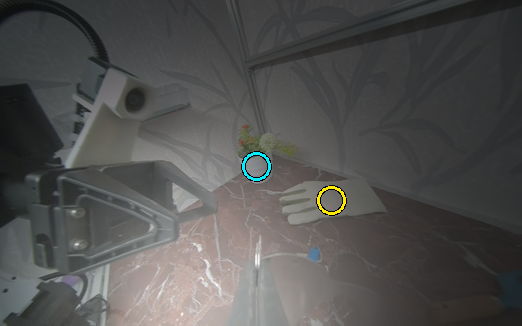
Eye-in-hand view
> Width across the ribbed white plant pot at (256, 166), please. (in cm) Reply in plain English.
It's about 10.8 cm across.
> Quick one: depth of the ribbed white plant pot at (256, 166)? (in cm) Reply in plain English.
Around 65.3 cm.
